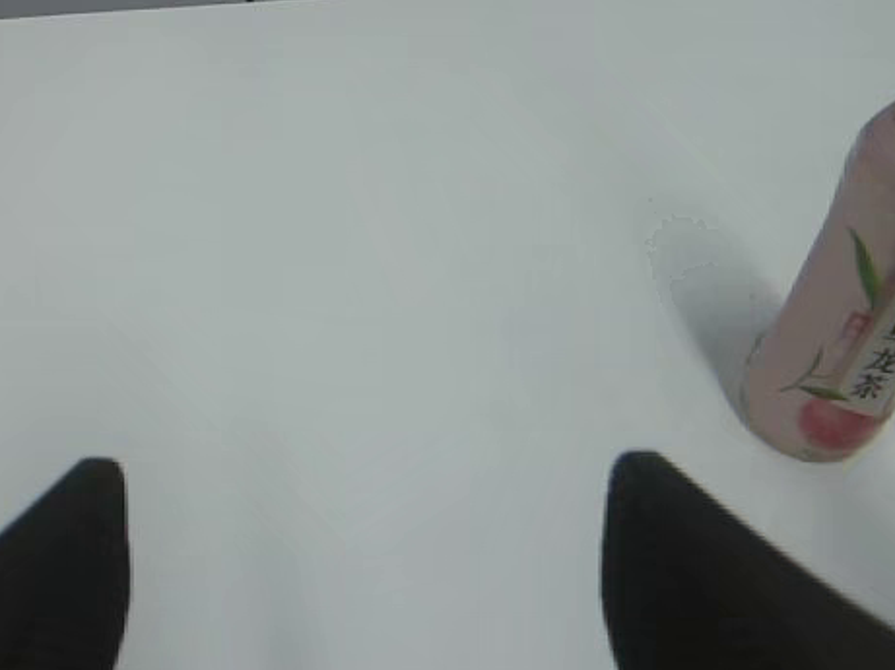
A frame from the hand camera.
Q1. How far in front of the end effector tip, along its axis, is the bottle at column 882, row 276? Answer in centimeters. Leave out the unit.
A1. 20.0

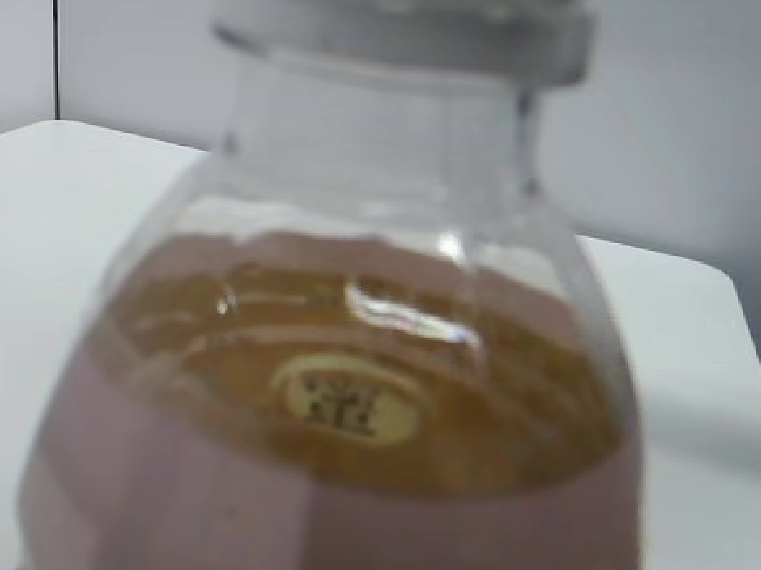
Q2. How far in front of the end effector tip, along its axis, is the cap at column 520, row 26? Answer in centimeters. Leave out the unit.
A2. 41.9

